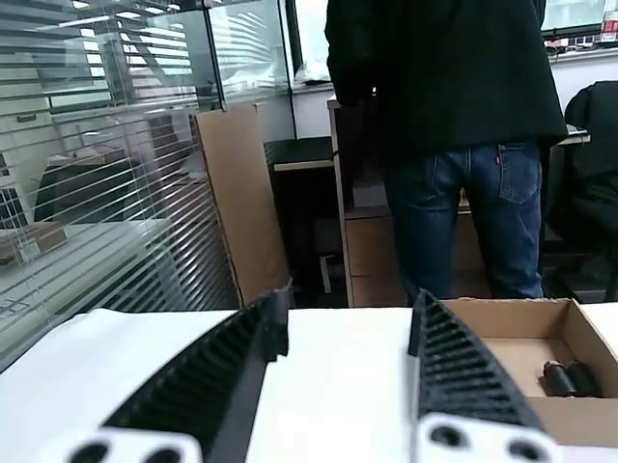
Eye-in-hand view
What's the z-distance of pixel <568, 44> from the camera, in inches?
The depth is 74.2 inches.

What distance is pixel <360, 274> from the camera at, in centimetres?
I'd estimate 139.8 centimetres.

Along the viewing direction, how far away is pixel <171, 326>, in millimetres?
I'd say 571 millimetres.

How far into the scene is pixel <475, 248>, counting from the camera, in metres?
Somewhere near 1.307 metres.

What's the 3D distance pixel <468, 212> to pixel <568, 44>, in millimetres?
Straight line: 1172 millimetres.

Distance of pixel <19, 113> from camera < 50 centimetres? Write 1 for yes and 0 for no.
0

